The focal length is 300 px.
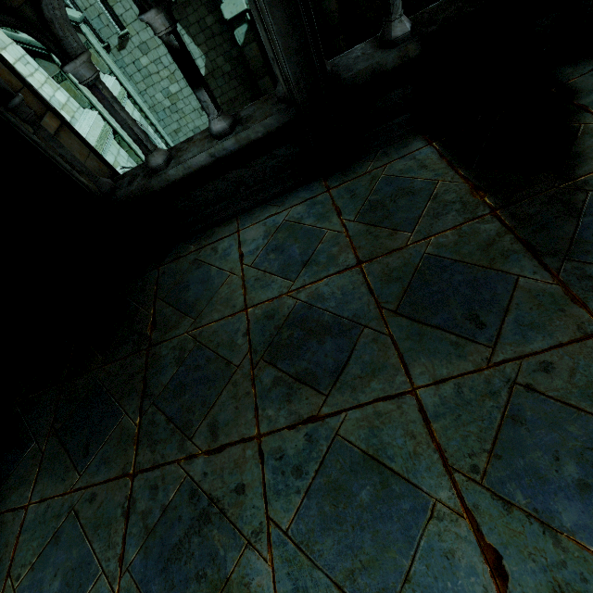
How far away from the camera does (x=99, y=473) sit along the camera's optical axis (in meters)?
3.00

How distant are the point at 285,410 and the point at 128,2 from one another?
1488 cm

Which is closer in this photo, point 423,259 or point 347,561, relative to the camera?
point 347,561

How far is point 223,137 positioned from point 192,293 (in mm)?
2000

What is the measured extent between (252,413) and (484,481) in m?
1.81

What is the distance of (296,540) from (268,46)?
14.3 feet

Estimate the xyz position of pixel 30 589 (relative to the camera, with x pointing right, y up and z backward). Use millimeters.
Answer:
(-2376, -2616, -2645)

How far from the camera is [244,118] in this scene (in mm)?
3783

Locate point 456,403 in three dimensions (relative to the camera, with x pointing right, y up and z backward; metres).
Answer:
(1.18, -0.79, -2.19)

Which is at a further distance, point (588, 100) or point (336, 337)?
point (588, 100)

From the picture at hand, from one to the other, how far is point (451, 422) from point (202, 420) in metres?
2.18

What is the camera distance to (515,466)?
6.21 feet

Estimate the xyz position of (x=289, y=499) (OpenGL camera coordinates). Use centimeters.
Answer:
(-5, -155, -226)

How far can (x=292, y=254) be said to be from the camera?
359cm

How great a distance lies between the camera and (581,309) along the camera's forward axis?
2201 mm

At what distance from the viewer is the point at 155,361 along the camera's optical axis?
11.5 ft

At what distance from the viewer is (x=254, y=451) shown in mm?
2545

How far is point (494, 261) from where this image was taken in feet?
8.62

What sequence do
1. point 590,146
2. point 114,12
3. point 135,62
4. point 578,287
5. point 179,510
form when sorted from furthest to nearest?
1. point 135,62
2. point 114,12
3. point 590,146
4. point 179,510
5. point 578,287

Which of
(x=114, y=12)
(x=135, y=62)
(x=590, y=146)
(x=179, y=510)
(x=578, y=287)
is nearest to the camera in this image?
(x=578, y=287)

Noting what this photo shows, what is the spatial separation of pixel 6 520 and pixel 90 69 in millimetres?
4785

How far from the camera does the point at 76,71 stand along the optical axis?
2.98 metres

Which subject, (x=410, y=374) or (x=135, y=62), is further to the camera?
(x=135, y=62)
